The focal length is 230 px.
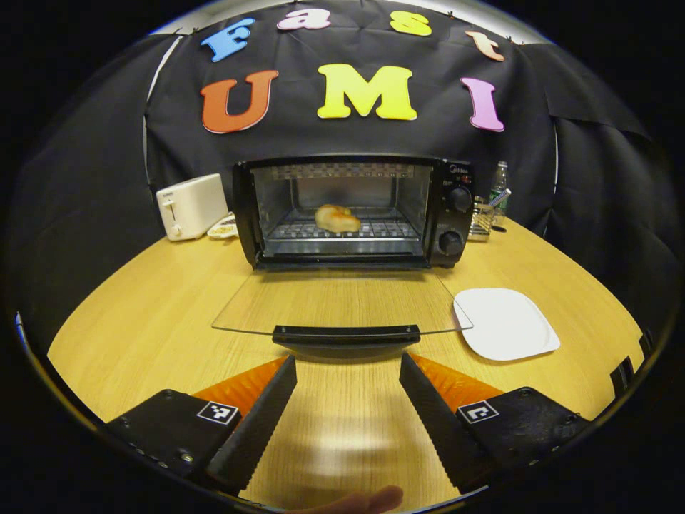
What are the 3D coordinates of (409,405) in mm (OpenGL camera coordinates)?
(55, -139, -145)

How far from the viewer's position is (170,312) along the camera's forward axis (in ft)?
0.816

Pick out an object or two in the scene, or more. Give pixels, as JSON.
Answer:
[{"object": "table", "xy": [132, 335]}, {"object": "open oven", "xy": [354, 210]}]

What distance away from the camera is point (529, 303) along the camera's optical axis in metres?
0.229

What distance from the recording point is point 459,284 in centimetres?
29.5

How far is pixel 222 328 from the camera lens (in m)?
0.231

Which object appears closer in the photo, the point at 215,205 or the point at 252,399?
the point at 252,399

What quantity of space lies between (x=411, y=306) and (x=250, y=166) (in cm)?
28.4

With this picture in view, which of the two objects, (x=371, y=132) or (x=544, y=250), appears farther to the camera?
(x=371, y=132)

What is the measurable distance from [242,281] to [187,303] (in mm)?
96

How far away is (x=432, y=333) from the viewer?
0.707ft

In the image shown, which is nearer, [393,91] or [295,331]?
[295,331]

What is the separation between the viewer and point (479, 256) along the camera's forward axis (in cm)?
36.5

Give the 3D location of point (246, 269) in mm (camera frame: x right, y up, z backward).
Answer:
(-158, -23, -352)

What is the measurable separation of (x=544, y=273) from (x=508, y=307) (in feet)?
0.568

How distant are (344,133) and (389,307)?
0.631 meters

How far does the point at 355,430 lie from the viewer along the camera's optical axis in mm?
126

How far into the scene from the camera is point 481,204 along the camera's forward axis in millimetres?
396
